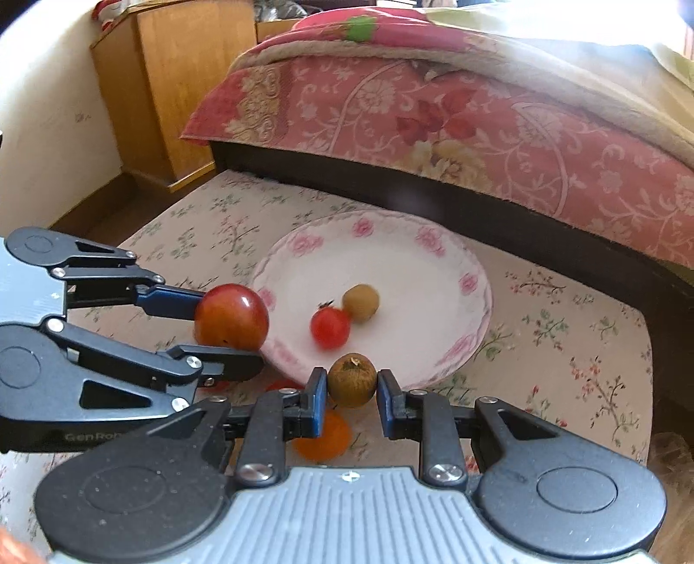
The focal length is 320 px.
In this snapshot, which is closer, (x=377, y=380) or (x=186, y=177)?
(x=377, y=380)

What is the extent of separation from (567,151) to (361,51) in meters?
0.225

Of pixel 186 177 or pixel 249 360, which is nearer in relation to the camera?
pixel 249 360

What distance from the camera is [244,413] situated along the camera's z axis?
0.089m

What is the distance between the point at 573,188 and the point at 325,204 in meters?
0.266

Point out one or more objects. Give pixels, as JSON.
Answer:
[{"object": "orange fruit", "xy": [323, 436]}]

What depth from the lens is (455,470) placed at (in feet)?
0.189

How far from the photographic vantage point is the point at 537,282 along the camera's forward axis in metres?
0.266

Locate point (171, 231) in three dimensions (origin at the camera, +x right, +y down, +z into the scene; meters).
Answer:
(-0.219, -0.085, 0.347)

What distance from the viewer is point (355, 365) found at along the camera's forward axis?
5.25 inches

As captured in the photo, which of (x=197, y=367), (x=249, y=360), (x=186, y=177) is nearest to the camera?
(x=197, y=367)

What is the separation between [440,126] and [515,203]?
101 millimetres

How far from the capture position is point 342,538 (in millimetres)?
41

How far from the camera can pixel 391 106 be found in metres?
0.280

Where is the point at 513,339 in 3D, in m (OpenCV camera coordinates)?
(0.129, 0.030, 0.232)

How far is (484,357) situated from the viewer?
224 millimetres

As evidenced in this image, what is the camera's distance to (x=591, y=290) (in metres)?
0.249

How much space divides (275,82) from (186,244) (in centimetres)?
23.0
